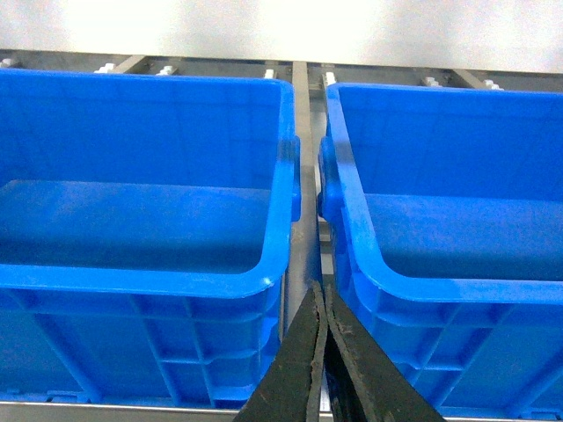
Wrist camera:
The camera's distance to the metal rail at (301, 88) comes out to 83 centimeters.
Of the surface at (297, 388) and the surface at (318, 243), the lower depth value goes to the surface at (297, 388).
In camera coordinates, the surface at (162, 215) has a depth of 47 centimeters.
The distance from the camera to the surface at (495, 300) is 18 centimeters.
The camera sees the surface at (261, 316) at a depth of 21 centimeters.
